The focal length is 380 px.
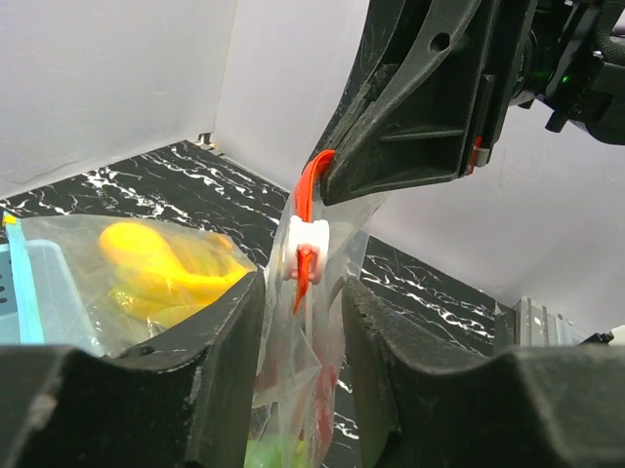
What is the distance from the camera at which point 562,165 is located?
23.37 inches

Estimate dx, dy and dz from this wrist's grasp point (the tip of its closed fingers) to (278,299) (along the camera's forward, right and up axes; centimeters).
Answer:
(0.2, -0.9, -0.6)

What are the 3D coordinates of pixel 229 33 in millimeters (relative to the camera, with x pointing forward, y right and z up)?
(784, -156, 420)

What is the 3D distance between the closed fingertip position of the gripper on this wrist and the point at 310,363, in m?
0.039

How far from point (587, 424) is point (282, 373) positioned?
0.478 ft

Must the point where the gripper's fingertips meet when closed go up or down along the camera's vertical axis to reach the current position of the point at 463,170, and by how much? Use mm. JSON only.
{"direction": "up", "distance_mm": 52}

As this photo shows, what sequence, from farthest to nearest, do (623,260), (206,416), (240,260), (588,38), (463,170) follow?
(623,260)
(240,260)
(588,38)
(463,170)
(206,416)

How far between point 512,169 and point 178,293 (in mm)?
557

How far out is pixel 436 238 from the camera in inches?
28.99

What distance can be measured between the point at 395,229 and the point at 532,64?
557 mm

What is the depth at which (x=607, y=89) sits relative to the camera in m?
0.222

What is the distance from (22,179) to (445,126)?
0.602m

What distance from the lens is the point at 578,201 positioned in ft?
1.975

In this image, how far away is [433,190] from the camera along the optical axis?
70.3 cm

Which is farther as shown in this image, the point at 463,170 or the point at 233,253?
the point at 233,253

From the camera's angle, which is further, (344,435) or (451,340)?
(451,340)

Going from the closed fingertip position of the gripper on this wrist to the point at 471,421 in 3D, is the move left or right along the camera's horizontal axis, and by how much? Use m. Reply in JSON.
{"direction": "right", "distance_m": 0.020}

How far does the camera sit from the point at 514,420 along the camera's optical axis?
0.111 ft

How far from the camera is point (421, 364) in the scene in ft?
0.211

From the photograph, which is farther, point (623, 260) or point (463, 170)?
point (623, 260)

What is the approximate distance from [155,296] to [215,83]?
600 mm

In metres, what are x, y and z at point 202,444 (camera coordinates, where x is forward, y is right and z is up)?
(0.068, -0.018, -0.037)

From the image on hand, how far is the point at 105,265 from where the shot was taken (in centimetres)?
39.0

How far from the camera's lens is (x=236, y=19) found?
2.519ft

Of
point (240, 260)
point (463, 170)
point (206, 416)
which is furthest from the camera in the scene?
point (240, 260)

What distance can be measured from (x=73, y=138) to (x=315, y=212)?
0.591 m

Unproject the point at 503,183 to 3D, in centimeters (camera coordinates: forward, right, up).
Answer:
(64.3, 33.5, 8.9)
